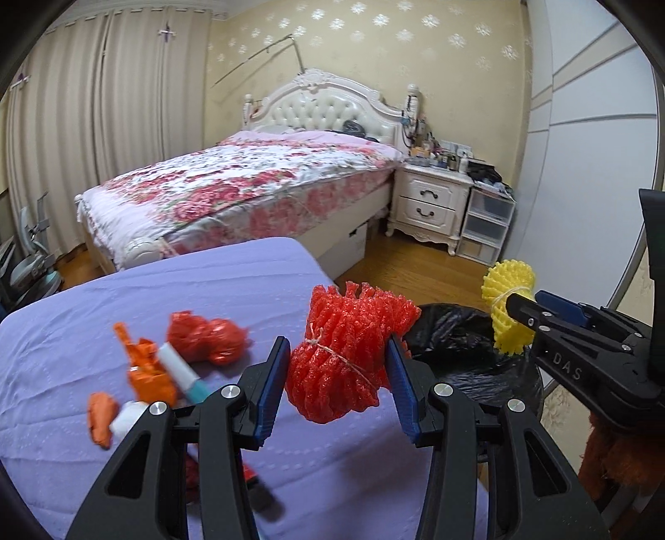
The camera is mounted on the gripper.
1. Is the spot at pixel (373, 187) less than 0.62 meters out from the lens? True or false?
False
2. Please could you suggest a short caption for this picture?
Robot grippers tidying a bedroom table
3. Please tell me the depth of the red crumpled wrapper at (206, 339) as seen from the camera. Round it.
From the viewpoint of this photo, the red crumpled wrapper at (206, 339) is 0.2 meters away.
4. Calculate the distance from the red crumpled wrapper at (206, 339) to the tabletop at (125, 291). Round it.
The Euclidean distance from the red crumpled wrapper at (206, 339) to the tabletop at (125, 291) measures 0.2 meters.
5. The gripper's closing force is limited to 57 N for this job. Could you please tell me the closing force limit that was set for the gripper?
The closing force limit is 57 N.
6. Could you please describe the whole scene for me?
A black two-jawed gripper holds a red netted bundle above a table covered with a purple cloth, where several small items lie scattered. Another gripper at the right holds a yellow netted bundle near a container lined with a black bag. Behind them is a bedroom with a floral-covered bed, a white nightstand and beige curtains.
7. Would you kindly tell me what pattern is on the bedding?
The bedding has a pink and red floral pattern on a pale background.
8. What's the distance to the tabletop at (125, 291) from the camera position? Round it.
In this image, the depth of the tabletop at (125, 291) is roughly 0.3 meters.
